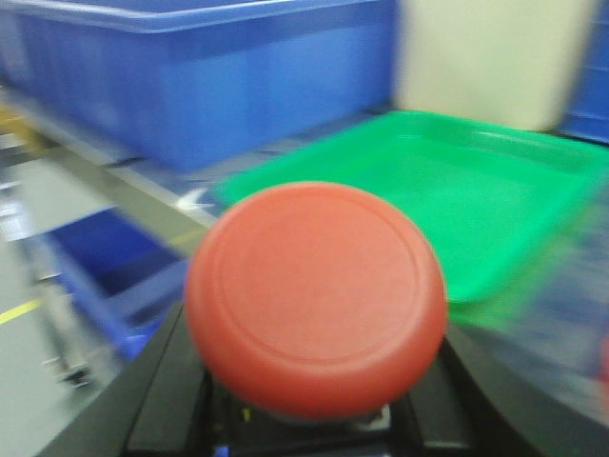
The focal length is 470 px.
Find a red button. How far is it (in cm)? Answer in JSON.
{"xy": [316, 295], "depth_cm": 7.3}
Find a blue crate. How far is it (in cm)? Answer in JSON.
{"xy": [193, 83], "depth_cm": 49.3}
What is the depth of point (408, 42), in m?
0.68
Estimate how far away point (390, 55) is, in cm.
71.4
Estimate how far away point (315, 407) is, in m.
0.07
